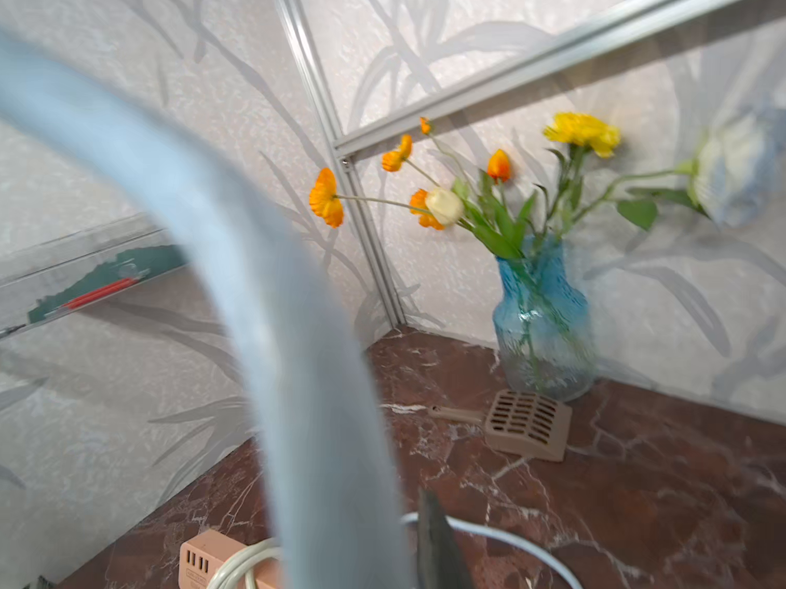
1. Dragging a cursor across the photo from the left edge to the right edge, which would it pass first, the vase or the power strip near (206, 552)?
the power strip
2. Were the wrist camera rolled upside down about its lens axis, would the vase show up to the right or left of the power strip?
left
